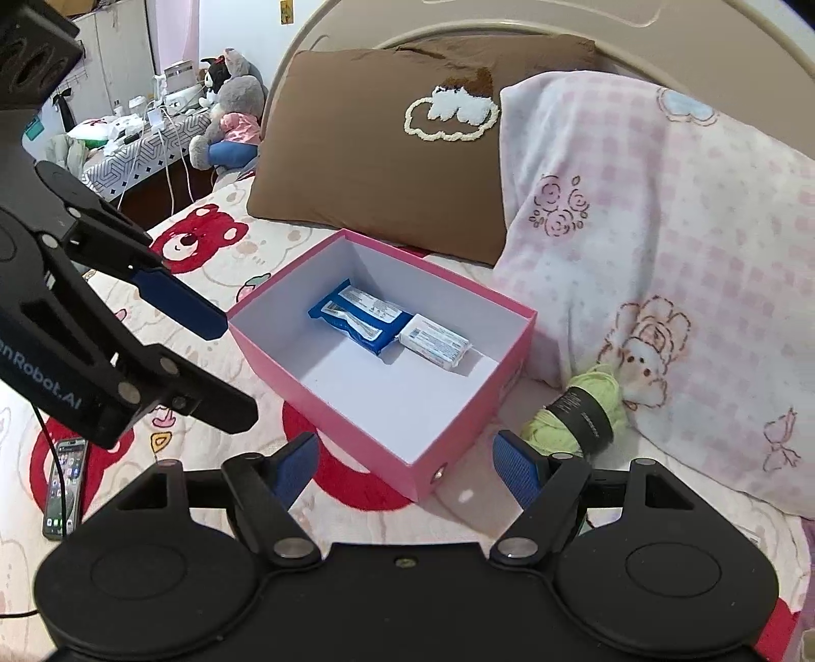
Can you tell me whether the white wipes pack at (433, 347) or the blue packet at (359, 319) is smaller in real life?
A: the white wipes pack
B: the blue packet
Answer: A: the white wipes pack
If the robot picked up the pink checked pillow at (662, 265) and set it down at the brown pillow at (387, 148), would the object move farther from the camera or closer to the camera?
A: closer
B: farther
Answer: B: farther
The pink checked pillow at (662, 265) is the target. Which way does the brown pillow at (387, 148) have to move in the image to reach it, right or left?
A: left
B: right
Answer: B: right
